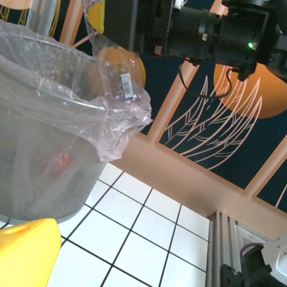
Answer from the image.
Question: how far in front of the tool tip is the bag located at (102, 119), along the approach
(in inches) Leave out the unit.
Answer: 9.3

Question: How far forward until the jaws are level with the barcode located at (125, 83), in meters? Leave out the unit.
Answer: 0.427

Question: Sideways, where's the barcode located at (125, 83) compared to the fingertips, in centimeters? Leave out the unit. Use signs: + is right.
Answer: -10.2

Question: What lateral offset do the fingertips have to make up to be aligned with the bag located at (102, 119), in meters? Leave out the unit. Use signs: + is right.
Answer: -0.099

